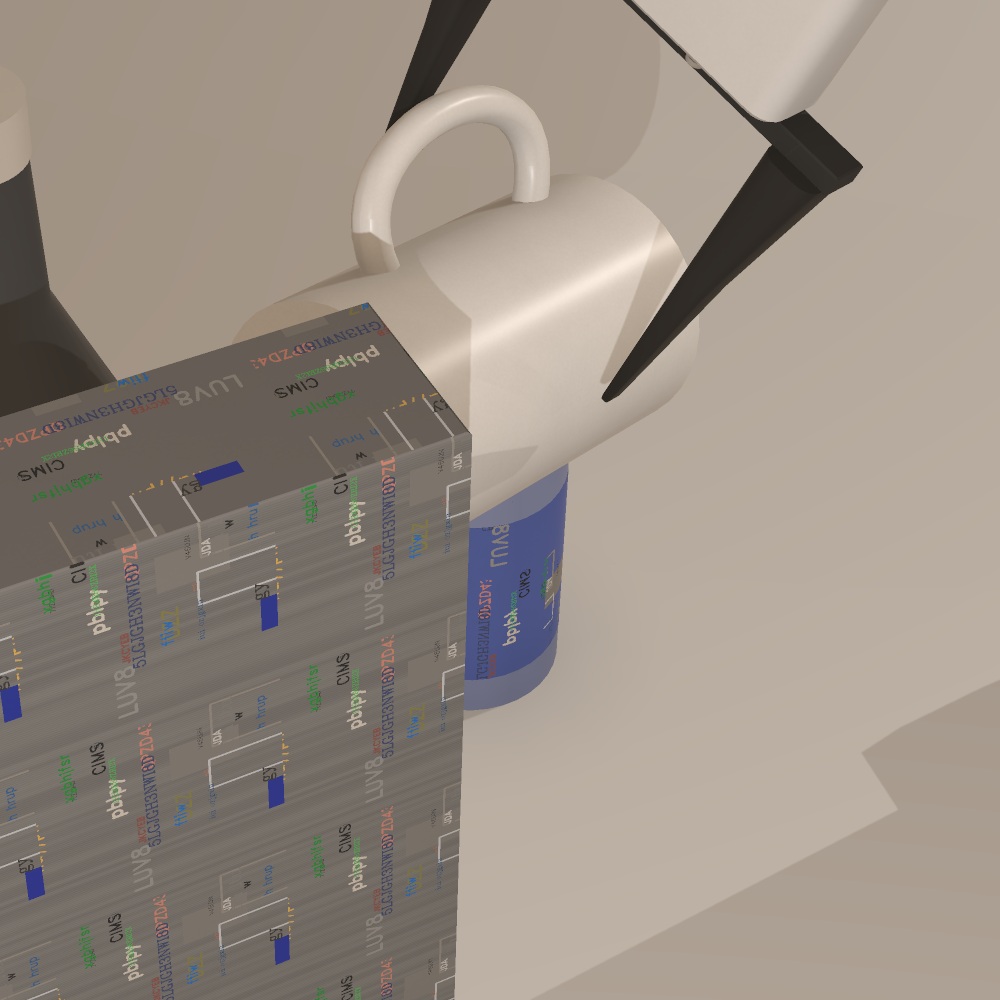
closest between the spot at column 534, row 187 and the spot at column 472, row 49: spot at column 534, row 187
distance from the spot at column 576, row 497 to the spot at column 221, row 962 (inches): 14.4
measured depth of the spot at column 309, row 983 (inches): 27.8
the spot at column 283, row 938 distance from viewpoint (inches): 27.1
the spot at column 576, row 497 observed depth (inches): 40.0
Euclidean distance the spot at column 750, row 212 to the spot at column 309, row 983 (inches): 8.8
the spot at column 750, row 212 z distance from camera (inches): 25.7
